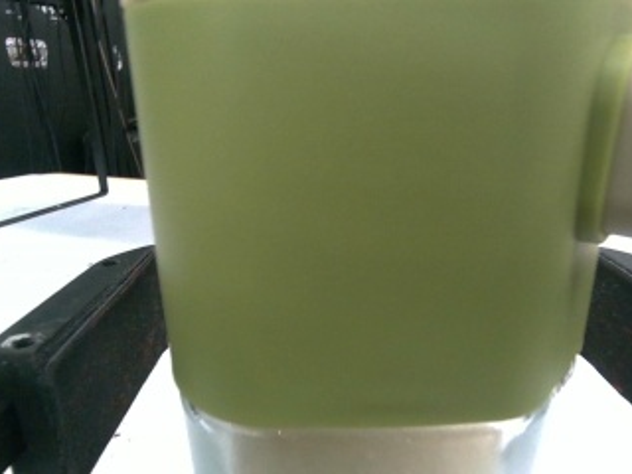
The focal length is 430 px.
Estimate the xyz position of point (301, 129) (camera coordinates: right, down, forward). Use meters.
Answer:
(-0.001, -0.009, 0.037)

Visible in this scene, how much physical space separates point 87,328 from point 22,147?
2.116 m

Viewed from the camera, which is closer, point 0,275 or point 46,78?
point 0,275

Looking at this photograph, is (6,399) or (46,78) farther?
(46,78)

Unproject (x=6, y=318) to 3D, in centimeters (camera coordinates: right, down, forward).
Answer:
(-16.1, 4.3, 22.6)

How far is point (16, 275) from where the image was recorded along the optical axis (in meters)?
0.278

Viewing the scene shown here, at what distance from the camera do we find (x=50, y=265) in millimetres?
293

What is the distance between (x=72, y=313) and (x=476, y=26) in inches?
2.57

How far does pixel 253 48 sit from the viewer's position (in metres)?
0.039

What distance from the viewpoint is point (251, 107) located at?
3.7cm

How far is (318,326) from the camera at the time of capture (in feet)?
0.140

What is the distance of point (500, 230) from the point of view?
38 mm

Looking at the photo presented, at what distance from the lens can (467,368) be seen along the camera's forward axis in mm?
43

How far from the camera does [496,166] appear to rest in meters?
0.036

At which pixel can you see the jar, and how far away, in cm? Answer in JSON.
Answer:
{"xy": [364, 198], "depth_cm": 3.8}

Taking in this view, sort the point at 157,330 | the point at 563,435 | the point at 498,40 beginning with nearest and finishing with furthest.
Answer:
the point at 498,40, the point at 157,330, the point at 563,435

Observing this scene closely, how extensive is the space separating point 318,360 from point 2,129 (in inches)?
83.82
